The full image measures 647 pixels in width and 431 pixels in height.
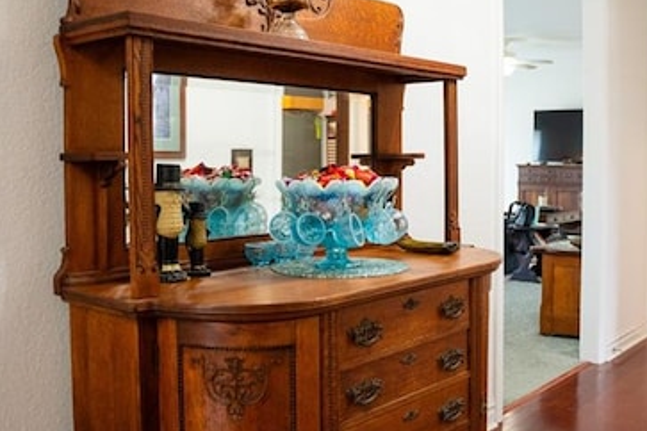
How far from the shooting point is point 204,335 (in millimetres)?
1711

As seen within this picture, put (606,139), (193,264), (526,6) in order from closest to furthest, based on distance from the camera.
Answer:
(193,264)
(606,139)
(526,6)

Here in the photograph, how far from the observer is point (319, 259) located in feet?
7.65

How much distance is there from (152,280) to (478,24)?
7.16 ft

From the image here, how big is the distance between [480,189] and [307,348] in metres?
1.84

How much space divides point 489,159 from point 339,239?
5.14ft

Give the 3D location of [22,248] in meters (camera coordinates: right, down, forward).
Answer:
(-0.70, 0.07, 1.90)

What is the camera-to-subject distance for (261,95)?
2336 millimetres

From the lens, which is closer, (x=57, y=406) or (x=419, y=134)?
(x=57, y=406)

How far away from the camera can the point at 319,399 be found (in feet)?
5.92

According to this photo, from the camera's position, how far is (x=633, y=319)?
5.13 meters

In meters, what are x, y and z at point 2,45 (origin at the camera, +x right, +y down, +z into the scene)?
(-0.72, -0.39, 1.83)

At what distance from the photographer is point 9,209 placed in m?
1.87

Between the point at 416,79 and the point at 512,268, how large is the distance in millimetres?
6287

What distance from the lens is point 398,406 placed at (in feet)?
6.69

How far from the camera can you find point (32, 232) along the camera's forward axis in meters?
1.91

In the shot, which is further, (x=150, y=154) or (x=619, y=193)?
(x=619, y=193)

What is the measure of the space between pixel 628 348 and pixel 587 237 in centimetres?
87

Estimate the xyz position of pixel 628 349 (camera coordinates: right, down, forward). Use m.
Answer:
(1.99, 0.88, 4.97)

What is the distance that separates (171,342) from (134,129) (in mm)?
466

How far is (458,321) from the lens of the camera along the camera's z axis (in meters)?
2.23

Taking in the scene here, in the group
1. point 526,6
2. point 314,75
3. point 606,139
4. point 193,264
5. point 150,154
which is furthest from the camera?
point 526,6
